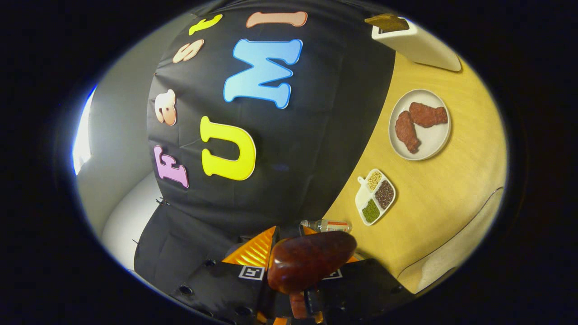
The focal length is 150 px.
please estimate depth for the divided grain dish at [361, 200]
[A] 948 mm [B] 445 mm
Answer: B
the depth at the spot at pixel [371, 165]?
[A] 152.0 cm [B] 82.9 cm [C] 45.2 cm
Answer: C
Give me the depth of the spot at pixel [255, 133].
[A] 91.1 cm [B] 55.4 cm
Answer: B
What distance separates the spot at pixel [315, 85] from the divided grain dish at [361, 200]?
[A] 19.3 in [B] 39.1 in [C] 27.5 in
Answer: A
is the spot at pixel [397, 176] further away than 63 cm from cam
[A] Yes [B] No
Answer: B
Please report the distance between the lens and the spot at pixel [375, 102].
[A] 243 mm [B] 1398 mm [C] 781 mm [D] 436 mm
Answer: D
